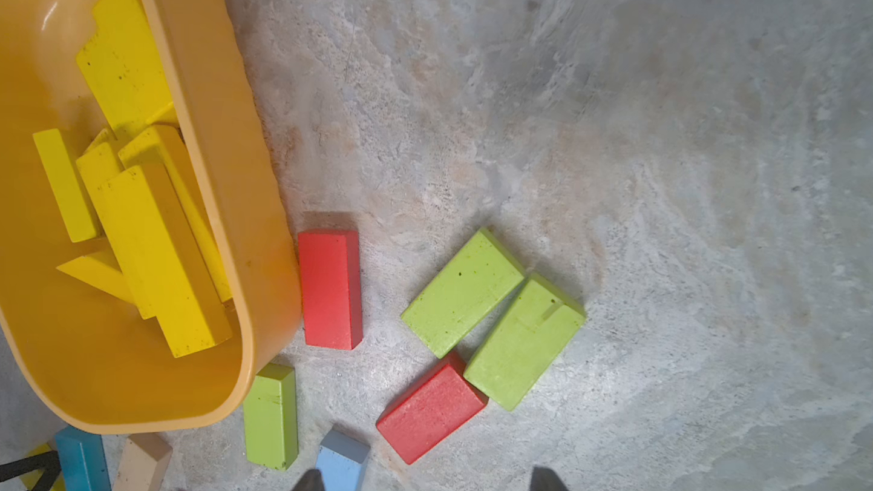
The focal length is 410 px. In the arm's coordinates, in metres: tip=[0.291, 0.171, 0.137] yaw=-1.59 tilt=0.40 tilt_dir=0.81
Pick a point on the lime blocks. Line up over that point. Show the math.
Lime blocks: at (461, 290)
Where the gripper would land: (499, 316)
Error right in the image ≈ -0.019 m
Error up in the image ≈ 0.011 m
Image right, in the arm's axes = (cos(yaw), sin(yaw)) = (cos(-1.59), sin(-1.59)) = (-0.019, -1.000)
Image up, in the arm's axes = (-sin(yaw), cos(yaw)) = (1.000, -0.019)
Move = error right * image right + error up * image up = -0.019 * (-0.019, -1.000) + 0.011 * (1.000, -0.019) = (0.011, 0.019) m
Goal = tip + move = (0.291, 0.171) + (0.011, 0.019) = (0.302, 0.190) m
Distance to move = sqrt(0.011^2 + 0.019^2) = 0.022 m
Already lined up (within 0.02 m)? 0.022 >= 0.02, so no
